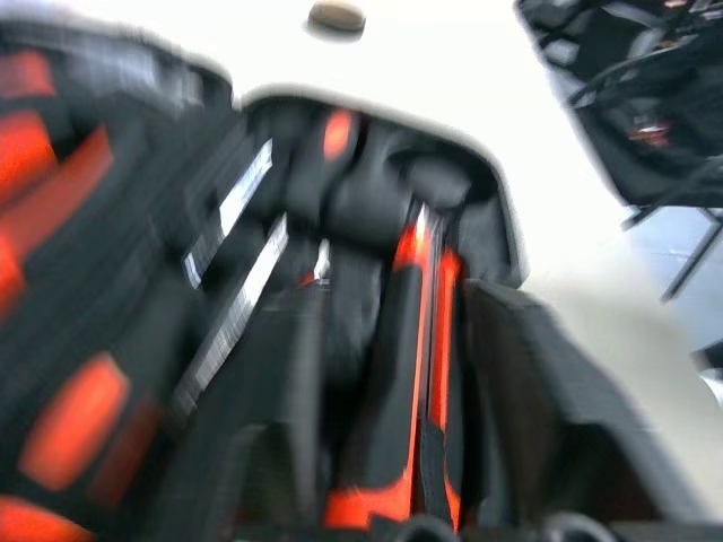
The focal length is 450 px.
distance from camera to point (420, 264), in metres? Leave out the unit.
0.168
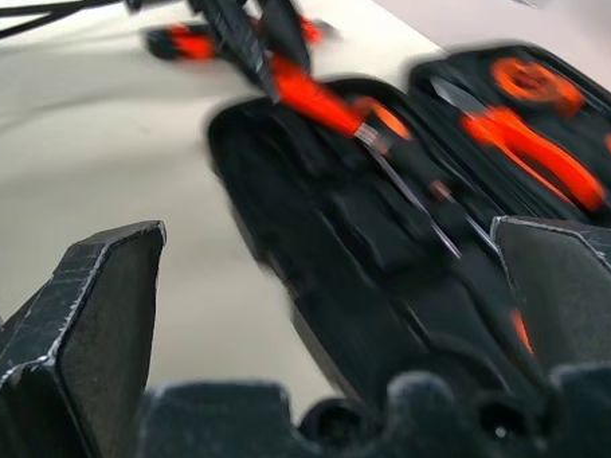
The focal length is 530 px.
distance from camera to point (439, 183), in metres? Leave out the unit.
0.320
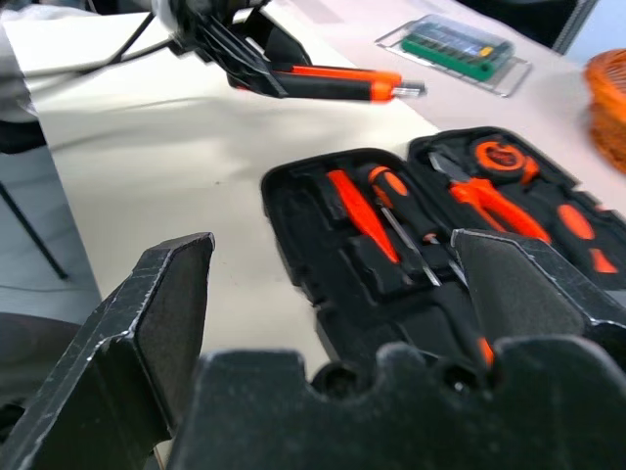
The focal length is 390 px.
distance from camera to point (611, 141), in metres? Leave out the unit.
0.430
